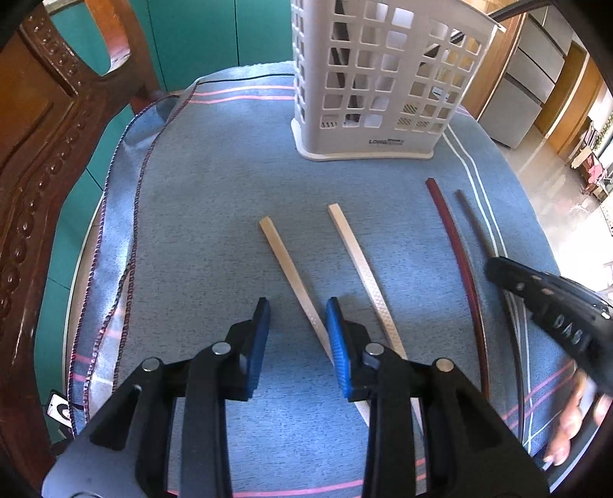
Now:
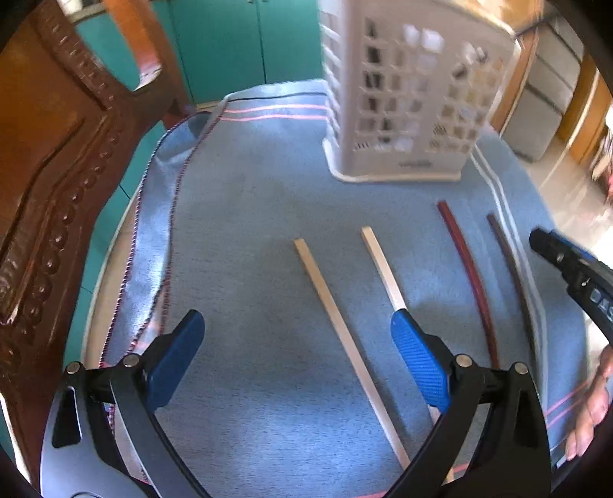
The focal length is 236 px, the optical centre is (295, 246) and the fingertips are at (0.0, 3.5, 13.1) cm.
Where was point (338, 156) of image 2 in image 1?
[304, 133]
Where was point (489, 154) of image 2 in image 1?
[462, 133]
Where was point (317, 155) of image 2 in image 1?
[284, 135]
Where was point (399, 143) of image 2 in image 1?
[368, 120]
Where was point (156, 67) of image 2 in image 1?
[125, 53]
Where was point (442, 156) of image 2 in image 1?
[413, 134]
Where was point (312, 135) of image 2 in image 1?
[280, 116]
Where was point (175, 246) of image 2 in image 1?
[140, 230]
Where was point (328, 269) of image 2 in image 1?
[295, 248]
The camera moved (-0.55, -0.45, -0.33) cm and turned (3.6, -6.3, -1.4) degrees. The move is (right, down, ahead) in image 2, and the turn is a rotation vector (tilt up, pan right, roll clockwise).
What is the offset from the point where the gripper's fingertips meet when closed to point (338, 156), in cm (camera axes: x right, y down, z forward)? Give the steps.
Same point in image 1: (304, 133)
Lens distortion: small
With the camera's turn undone = (304, 133) rotated by (-3.6, 6.3, 1.4) degrees = (332, 150)
Disparity in x = 332 - 338 = -6 px, too small to triangulate
Depth ~ 17.4 cm
Right of the camera ~ 3.3 cm
Down from the camera ~ -7.1 cm
From the fingertips = (right, down, depth) - fingertips = (3.3, -7.1, 17.4) - (0.0, 3.5, 13.1) = (3.3, -10.6, 4.3) cm
Between the fingers? no
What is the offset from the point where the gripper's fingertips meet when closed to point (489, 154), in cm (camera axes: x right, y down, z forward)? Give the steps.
Same point in image 1: (462, 133)
Lens distortion: too large to triangulate
Depth ~ 18.7 cm
Right of the camera ~ 22.3 cm
Down from the camera ~ -10.6 cm
From the fingertips = (right, down, depth) - fingertips = (22.3, -10.6, 18.7) - (0.0, 3.5, 13.1) = (22.3, -14.1, 5.6) cm
Between the fingers? no
